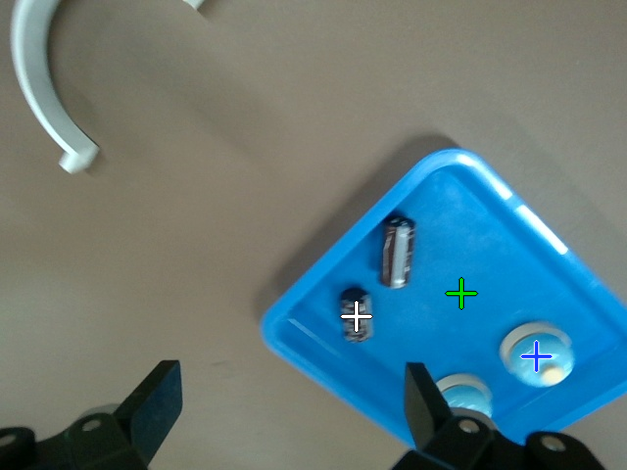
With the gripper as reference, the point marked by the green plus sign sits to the right.
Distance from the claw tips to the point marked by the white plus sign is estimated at 20.3 centimetres.
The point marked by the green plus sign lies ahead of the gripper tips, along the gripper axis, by 21.6 centimetres.
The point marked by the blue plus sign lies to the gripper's right.
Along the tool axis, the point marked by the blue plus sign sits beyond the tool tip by 20.0 centimetres.
